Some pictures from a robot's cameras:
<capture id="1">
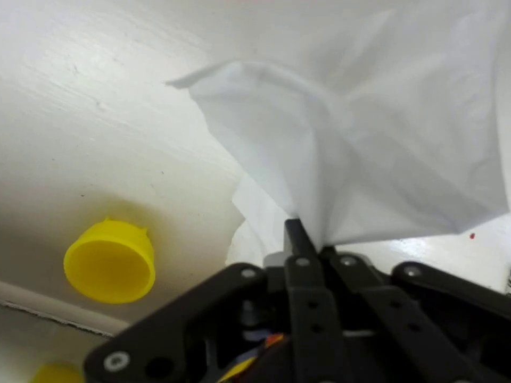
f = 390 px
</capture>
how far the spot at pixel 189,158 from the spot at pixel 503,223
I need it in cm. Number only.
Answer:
21.6
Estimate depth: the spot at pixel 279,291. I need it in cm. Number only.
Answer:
12.1
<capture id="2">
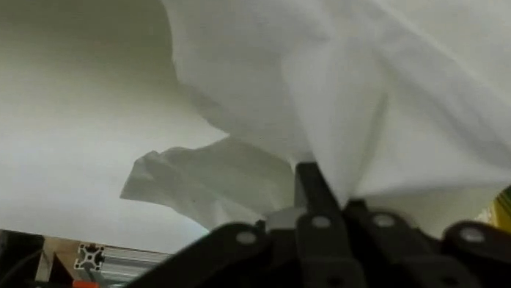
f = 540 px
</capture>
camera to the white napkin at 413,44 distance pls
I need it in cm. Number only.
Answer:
13.6
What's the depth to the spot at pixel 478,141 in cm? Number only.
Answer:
14.2
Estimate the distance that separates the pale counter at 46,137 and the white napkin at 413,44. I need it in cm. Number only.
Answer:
31.0
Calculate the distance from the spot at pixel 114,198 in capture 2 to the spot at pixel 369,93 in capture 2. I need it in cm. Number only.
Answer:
37.0
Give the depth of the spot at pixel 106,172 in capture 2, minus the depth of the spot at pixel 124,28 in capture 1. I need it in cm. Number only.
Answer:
22.4
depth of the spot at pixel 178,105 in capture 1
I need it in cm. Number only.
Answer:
22.6
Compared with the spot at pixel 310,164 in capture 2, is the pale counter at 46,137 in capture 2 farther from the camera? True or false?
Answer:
True.
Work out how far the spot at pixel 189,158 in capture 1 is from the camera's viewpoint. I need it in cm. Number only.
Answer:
24.4
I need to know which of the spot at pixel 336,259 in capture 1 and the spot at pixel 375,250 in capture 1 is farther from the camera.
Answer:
spot at pixel 375,250 in capture 1
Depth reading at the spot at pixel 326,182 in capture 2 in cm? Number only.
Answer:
15.4
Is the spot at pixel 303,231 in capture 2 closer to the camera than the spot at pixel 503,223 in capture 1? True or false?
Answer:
True.
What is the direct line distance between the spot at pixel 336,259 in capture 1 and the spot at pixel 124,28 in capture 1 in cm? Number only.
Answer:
16.2
